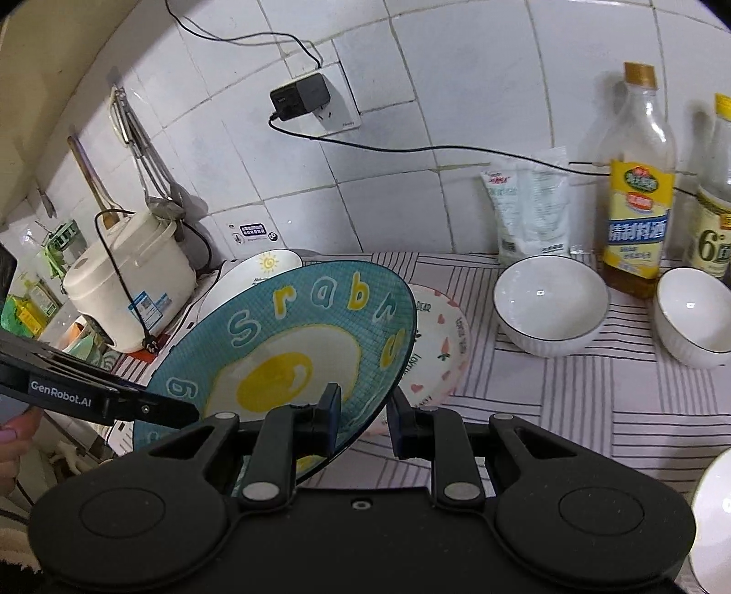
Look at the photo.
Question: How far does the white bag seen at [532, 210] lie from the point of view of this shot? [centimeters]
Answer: Approx. 33.0 cm.

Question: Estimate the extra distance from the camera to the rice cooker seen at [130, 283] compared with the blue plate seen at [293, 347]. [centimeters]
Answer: Approx. 29.6 cm.

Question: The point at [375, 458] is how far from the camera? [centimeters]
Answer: Approx. 29.1 cm.

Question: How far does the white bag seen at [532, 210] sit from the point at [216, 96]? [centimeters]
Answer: Approx. 47.5 cm.

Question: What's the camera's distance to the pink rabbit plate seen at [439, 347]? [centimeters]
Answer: Approx. 34.4 cm.

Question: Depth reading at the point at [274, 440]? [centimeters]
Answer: Approx. 7.6 cm.

